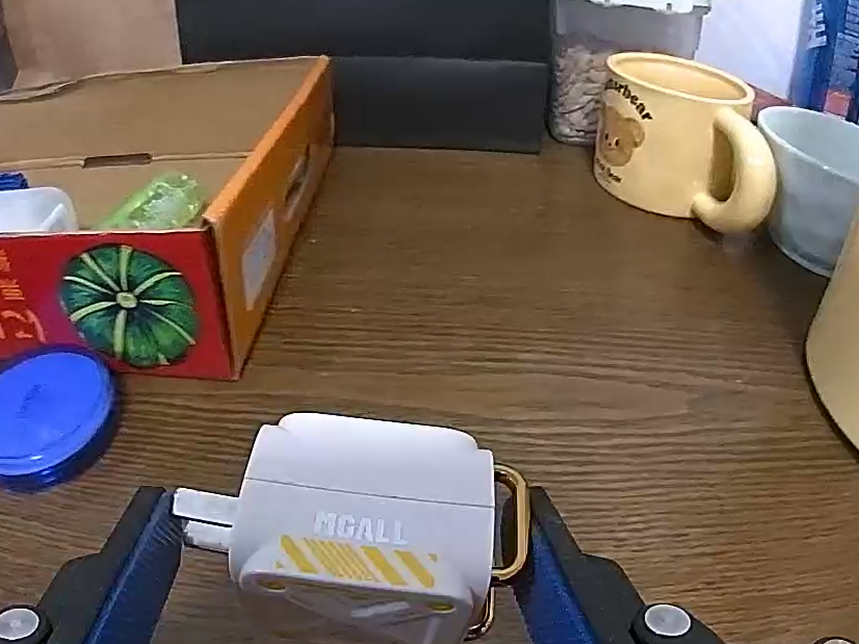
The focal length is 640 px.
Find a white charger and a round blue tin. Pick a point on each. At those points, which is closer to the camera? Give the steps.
White charger: at (363, 543), depth ~ 9.6 cm
Round blue tin: at (37, 418), depth ~ 21.5 cm
Compare the depths: 9.6 < 21.5
Closer to the camera: white charger
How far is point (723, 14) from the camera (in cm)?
41.4
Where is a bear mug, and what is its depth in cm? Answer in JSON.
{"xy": [675, 132], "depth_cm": 30.4}
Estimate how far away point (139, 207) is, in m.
0.323
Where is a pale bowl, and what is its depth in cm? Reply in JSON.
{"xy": [815, 184], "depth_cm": 25.0}
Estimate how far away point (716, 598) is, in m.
0.157
